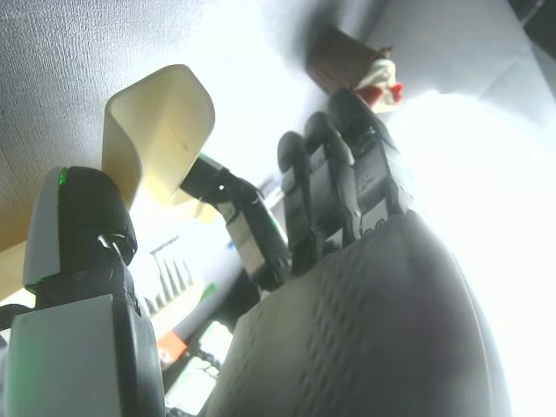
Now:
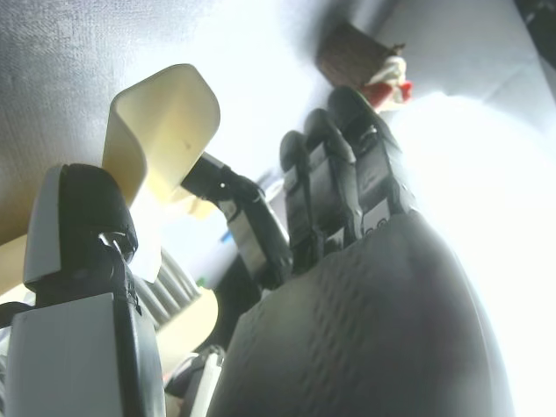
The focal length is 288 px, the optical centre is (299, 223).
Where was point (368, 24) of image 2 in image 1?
[357, 28]
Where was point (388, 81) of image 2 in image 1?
[377, 84]
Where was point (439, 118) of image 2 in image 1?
[436, 116]
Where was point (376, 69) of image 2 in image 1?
[364, 73]
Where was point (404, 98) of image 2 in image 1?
[395, 100]
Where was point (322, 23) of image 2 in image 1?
[308, 30]
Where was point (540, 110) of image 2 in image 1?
[538, 103]
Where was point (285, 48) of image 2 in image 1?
[271, 58]
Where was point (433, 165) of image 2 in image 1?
[433, 164]
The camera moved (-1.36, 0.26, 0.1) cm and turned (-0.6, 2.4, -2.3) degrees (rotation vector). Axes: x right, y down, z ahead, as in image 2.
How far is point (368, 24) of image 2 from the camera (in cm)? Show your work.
Same point in image 1: (357, 28)
Lens distortion: small
Without the rotation = (357, 28) rotated by (0.6, -2.4, 2.3) degrees = (353, 27)
Disparity in x = 353 - 368 = -15 px
Pixels from centre = 353 - 299 = 54 px
Depth = (focal length * move right - pixels from centre * move ahead) / disparity = (288 * (-1.36) - 54 * 0.1) / (-15) = (-391.68 - 5.4) / (-15) = -397.08 / (-15) = 26.5 cm
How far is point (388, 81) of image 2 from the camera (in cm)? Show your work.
Same point in image 1: (377, 84)
Lens distortion: small
Without the rotation = (377, 84) rotated by (0.6, -2.4, 2.3) degrees = (370, 85)
Disparity in x = 370 - 388 = -18 px
Pixels from centre = 370 - 299 = 71 px
Depth = (focal length * move right - pixels from centre * move ahead) / disparity = (288 * (-1.36) - 71 * 0.1) / (-18) = (-391.68 - 7.1) / (-18) = -398.78 / (-18) = 22.2 cm
